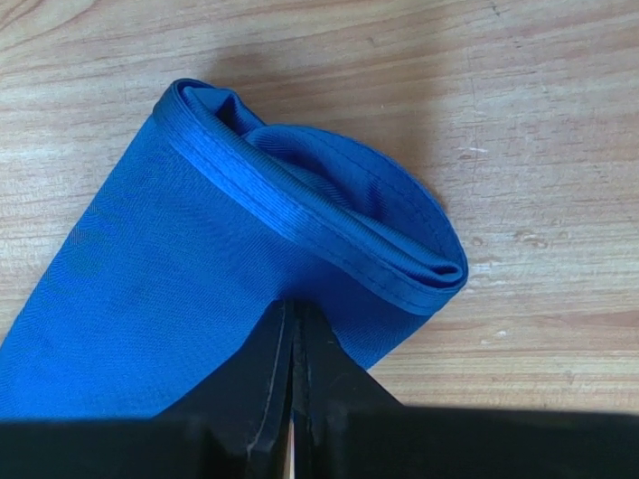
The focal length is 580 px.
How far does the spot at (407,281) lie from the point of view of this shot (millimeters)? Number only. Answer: 126
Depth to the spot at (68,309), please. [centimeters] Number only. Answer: 15.9
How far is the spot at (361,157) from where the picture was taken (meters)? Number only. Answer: 0.132
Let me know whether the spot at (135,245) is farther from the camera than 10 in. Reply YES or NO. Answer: NO
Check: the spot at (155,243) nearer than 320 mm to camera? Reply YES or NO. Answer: YES
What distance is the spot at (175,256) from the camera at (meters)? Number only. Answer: 0.142
